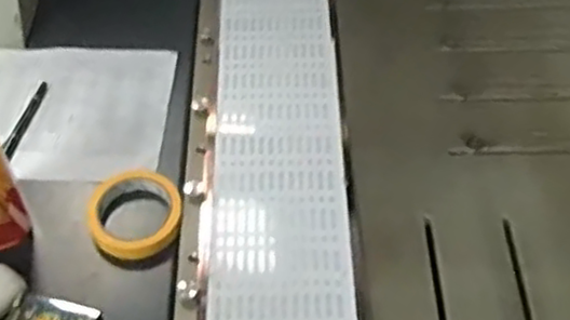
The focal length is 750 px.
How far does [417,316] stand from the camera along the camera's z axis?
71.3cm

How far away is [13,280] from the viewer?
72.2cm

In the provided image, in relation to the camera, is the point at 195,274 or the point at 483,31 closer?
the point at 195,274

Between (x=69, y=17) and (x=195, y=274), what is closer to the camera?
(x=195, y=274)

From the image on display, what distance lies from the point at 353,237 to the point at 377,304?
0.252 feet

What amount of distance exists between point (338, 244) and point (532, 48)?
1.205 feet

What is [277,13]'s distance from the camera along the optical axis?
3.198ft

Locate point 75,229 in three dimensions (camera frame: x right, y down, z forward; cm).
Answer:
(-22.3, 7.4, 78.9)

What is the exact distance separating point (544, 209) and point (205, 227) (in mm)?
347

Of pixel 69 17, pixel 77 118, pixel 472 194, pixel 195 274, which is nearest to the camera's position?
pixel 195 274

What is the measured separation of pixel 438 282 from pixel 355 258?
0.271 ft

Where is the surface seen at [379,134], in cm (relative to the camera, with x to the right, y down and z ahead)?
(10.6, -2.9, 85.6)

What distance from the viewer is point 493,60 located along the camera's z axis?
0.908 meters

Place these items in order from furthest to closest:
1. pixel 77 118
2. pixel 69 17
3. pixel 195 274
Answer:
pixel 69 17 → pixel 77 118 → pixel 195 274

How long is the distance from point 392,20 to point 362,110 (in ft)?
0.712

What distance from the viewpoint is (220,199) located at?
78.9cm

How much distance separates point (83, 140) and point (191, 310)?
26.8cm

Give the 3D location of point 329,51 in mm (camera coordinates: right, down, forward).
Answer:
(55, -133, 929)

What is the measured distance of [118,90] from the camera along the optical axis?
90.7 cm

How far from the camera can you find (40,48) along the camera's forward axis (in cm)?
95.1

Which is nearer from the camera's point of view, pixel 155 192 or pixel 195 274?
pixel 195 274

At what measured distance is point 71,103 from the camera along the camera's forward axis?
896 millimetres

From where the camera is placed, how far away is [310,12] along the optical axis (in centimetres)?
97.8
